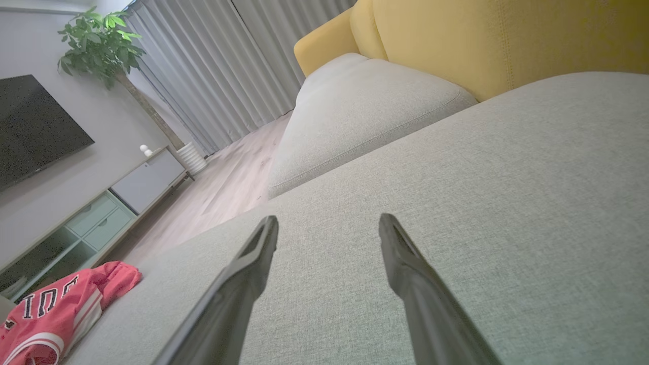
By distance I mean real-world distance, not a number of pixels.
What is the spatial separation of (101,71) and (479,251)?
3.73 metres

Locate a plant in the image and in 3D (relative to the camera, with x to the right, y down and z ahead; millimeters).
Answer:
(96, 40), at (-2297, -1633, 2367)

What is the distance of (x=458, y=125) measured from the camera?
352 millimetres

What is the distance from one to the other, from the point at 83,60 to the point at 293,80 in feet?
7.52

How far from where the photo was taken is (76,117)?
2.29m

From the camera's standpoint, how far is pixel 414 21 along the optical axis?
75.4 cm

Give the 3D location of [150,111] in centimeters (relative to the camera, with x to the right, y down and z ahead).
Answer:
(-210.7, -110.6, 295.7)

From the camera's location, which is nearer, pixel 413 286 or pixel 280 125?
pixel 413 286

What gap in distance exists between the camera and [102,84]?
2.67 m

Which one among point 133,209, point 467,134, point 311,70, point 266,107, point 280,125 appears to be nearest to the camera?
point 467,134

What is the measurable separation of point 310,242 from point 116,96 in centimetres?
368.0

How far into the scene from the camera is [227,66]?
3.33m

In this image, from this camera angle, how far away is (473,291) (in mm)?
165

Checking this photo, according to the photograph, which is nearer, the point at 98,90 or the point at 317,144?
the point at 317,144

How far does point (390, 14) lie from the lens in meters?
0.98

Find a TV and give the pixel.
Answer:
(30, 127)

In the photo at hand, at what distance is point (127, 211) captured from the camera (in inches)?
82.17

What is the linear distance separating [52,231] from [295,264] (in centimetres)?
221.4

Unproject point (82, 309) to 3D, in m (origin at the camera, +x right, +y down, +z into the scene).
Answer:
(-0.407, 0.180, 0.400)
